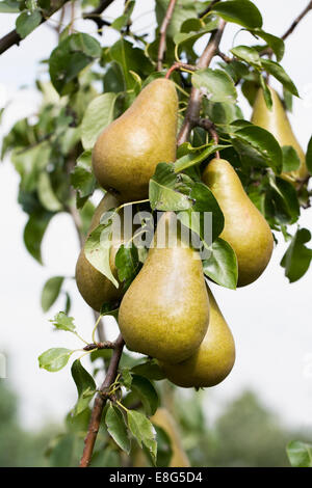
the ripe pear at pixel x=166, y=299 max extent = 104 mm
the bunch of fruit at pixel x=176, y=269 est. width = 142 mm
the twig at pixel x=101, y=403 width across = 8 mm
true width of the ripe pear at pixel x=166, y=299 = 60 mm
